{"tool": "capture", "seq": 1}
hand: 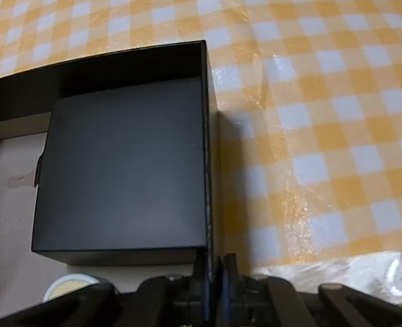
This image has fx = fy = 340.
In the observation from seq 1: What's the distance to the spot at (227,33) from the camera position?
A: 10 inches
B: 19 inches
A: 10 inches

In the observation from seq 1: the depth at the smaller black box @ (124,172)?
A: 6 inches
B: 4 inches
A: 6 inches

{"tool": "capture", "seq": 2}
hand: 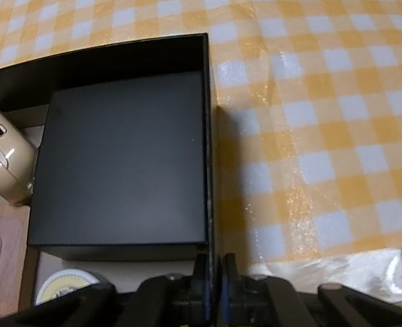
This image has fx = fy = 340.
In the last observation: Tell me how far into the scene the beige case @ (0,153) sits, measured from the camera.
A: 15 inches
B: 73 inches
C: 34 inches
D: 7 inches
D: 7 inches

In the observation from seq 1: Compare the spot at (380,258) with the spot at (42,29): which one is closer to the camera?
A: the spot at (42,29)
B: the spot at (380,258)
B: the spot at (380,258)

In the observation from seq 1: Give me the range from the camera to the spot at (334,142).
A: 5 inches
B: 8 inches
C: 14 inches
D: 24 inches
B: 8 inches

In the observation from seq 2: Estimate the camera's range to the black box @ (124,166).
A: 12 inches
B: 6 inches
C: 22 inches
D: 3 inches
B: 6 inches

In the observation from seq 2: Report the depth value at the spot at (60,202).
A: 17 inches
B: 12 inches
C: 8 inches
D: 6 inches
D: 6 inches

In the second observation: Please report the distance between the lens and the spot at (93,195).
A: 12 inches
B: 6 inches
B: 6 inches

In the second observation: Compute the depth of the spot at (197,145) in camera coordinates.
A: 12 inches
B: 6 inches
B: 6 inches

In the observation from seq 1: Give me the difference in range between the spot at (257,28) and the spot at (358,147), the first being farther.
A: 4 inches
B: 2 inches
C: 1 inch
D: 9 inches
B: 2 inches

